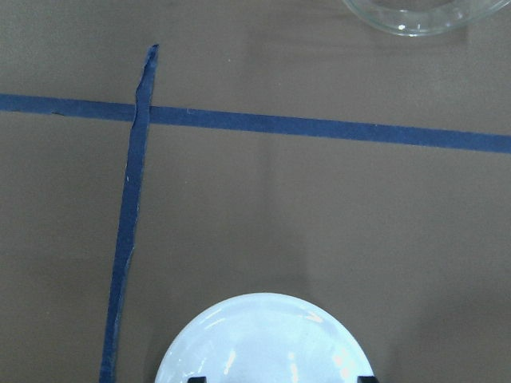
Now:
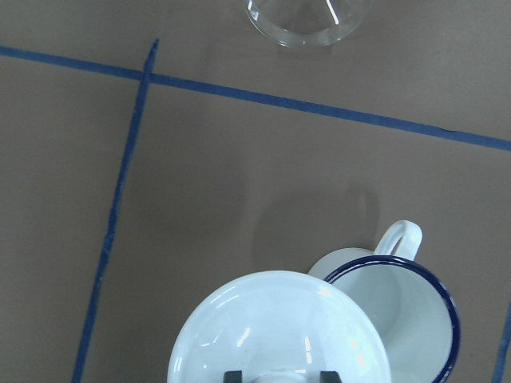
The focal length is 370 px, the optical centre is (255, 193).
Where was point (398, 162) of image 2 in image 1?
out of view
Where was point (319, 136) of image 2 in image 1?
[473, 189]
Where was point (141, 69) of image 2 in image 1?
[132, 101]
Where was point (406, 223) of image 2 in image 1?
out of view
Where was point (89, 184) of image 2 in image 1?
[54, 325]
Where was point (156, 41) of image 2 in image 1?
[154, 48]
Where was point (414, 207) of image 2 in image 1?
out of view
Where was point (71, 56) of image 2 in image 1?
[1, 90]
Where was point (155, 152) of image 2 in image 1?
[173, 250]
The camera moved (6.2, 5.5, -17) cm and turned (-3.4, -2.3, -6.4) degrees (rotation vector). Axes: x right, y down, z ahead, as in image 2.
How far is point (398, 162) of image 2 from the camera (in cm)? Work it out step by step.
In image 1: out of view, so can't triangulate
Estimated depth ≈ 36.0 cm
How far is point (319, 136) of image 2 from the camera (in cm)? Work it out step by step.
In image 1: (473, 189)
Lens distortion: small
Without the rotation = (473, 189) rotated by (3.4, 2.3, 6.4) degrees = (494, 192)
Disparity in x = 494 − 319 = 175 px
Pixels from centre = 494 − 255 = 239 px
Depth = (focal length × move right − pixels from centre × move ahead) ÷ disparity = (370 × 6.2 − 239 × (-17)) ÷ 175 = (2294 − (-4063)) ÷ 175 = 6357 ÷ 175 = 36.3 cm
